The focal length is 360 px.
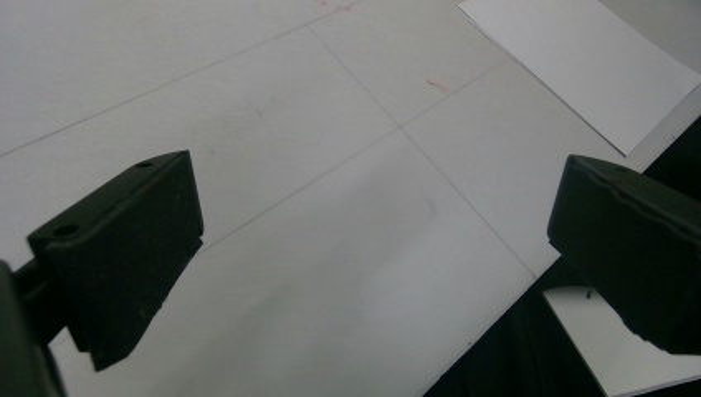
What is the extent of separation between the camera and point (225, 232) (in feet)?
0.549

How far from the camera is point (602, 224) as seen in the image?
0.072 metres

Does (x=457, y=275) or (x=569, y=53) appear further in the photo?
(x=569, y=53)

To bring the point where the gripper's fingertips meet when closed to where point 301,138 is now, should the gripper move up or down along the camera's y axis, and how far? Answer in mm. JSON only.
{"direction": "up", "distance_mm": 28}

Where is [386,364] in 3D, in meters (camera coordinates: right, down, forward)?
(0.015, 0.072, 0.155)

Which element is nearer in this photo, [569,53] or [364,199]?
[364,199]

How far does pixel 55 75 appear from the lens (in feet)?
0.611

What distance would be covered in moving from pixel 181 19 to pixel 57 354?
18.5cm

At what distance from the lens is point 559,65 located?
0.243 m

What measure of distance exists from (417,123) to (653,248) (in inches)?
6.16

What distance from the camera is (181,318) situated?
5.91 inches

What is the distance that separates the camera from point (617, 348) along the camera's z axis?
0.199 m

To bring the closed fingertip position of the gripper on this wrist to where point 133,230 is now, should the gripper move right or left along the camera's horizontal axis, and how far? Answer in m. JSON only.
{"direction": "left", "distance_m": 0.044}

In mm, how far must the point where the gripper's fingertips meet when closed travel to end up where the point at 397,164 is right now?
91

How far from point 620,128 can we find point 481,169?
10.7 centimetres

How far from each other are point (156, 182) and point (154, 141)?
12.8 centimetres

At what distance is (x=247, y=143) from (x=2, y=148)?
11.1 centimetres

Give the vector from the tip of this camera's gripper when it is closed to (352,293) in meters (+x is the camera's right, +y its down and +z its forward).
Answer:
(-0.004, 0.048, 0.057)

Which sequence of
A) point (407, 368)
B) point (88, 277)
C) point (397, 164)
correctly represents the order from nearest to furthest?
1. point (88, 277)
2. point (407, 368)
3. point (397, 164)

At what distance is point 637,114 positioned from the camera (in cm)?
23.5

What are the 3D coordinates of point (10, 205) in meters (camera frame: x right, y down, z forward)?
(-0.150, 0.003, 0.157)

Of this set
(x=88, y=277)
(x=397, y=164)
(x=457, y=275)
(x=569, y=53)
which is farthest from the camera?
(x=569, y=53)

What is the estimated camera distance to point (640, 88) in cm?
24.5

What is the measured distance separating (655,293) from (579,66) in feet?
0.777

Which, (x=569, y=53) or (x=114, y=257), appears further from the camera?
(x=569, y=53)

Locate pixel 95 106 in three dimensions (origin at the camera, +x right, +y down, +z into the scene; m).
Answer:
(-0.131, -0.047, 0.182)

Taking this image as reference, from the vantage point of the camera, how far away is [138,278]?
66 mm
